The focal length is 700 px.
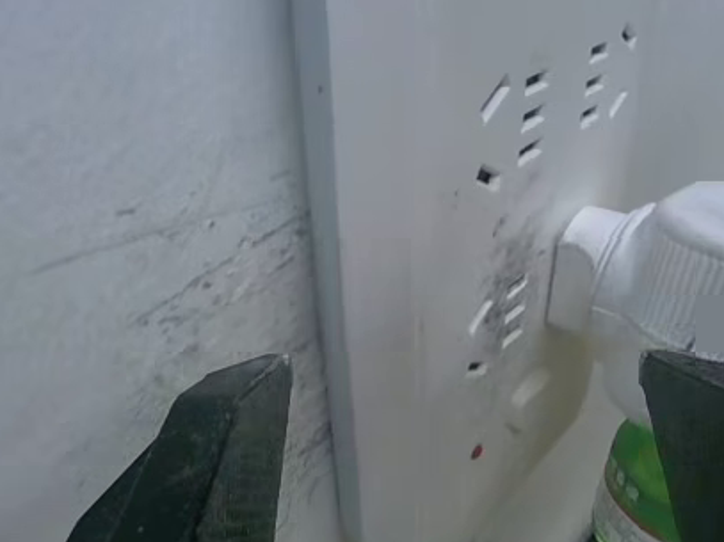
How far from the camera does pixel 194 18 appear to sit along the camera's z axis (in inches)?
3.84

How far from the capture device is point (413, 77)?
0.10 m

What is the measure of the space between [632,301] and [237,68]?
7.8 cm

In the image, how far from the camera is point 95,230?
0.10 meters

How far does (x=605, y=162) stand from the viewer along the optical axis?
0.15 metres

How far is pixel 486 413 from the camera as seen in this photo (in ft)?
0.47

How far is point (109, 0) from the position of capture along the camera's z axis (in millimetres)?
89

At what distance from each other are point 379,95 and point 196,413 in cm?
5.2

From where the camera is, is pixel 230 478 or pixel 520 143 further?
pixel 520 143

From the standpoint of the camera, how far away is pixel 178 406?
7.9 centimetres

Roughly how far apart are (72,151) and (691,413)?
84 mm

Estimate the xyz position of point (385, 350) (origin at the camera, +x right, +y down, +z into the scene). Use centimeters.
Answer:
(0.4, 1.4, 12.3)

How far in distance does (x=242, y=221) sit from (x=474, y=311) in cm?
4.5

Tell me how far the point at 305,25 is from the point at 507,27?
0.101 feet

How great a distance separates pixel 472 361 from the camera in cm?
13.3

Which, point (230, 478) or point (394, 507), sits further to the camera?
point (394, 507)

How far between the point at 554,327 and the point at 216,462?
0.331ft

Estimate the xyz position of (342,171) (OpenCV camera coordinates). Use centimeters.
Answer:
(-0.3, -1.5, 11.0)

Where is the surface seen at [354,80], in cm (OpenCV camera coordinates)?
(-0.1, -2.7, 10.3)

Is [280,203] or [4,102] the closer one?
[4,102]

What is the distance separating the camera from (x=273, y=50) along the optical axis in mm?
107
